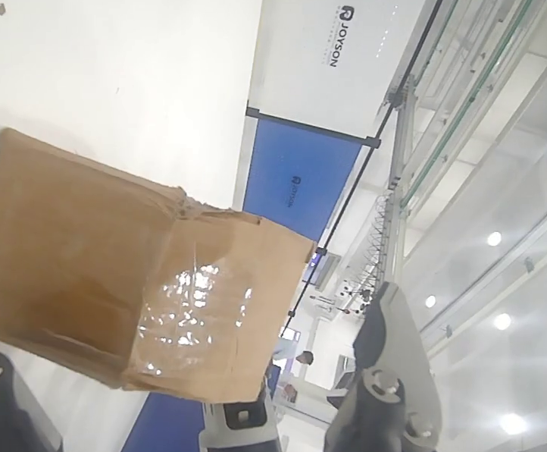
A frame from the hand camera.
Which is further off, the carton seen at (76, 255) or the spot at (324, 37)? The spot at (324, 37)
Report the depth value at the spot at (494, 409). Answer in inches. About 189.7 inches
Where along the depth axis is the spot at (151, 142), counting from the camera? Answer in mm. About 265 millimeters
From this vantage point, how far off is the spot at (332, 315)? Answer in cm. About 691.2 centimeters
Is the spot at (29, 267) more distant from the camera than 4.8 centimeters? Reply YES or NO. YES
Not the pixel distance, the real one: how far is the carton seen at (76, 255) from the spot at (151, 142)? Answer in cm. About 17.0 centimeters
